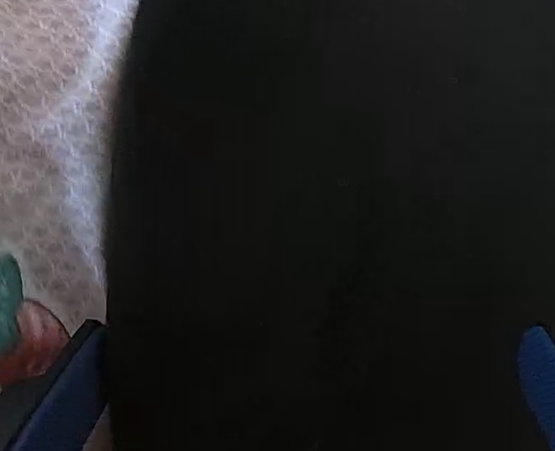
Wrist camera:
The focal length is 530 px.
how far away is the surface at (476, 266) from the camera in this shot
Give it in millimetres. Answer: 130mm
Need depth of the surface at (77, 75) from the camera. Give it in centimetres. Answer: 10.8cm
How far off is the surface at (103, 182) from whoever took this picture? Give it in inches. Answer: 4.1in
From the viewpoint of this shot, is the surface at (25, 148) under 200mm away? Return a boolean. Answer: true
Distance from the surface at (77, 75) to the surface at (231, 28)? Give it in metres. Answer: 0.036m
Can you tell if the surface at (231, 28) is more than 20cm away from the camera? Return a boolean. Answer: false
